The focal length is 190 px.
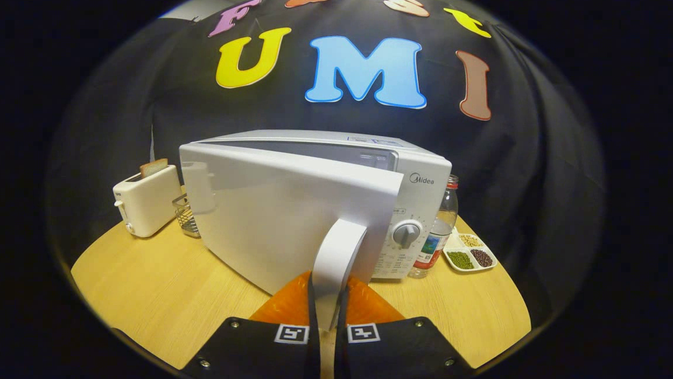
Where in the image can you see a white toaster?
(148, 200)

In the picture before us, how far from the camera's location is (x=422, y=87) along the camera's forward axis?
1.443 feet

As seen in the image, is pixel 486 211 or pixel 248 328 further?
pixel 486 211

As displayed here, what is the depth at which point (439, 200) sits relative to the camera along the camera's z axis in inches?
8.25

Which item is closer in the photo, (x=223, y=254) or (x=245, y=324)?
(x=245, y=324)

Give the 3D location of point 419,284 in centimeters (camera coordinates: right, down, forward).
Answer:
(14.8, 18.7, 27.4)

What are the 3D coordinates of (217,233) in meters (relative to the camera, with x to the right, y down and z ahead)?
(-0.167, 0.069, 0.226)

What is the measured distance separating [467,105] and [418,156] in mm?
471

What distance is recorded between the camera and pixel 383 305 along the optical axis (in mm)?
86

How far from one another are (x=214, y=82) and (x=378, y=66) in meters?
0.582

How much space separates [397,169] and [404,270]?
0.187m

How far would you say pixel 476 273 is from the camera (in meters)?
0.284

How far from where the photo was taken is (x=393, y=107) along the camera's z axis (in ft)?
1.585

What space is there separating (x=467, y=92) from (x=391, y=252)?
583mm

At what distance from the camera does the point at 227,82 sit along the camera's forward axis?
1.638 feet

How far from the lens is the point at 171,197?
1.315 ft

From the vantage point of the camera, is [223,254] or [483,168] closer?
[223,254]

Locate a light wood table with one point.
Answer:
[142, 292]

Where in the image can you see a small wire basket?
[185,215]

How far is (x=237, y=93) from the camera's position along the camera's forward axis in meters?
0.517
